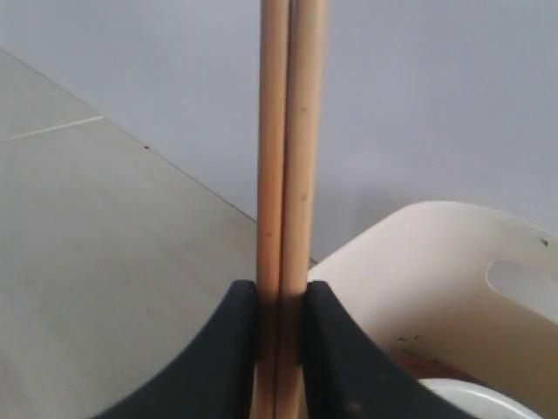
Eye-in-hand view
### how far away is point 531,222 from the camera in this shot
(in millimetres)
About 268 mm.

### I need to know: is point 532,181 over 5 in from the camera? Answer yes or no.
Yes.

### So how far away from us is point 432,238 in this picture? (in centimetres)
Its depth is about 27.4 cm.

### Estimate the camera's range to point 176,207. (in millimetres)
485 mm or so.

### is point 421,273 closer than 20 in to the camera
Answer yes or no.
Yes.

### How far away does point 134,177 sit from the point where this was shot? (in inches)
I'd estimate 20.8 in.

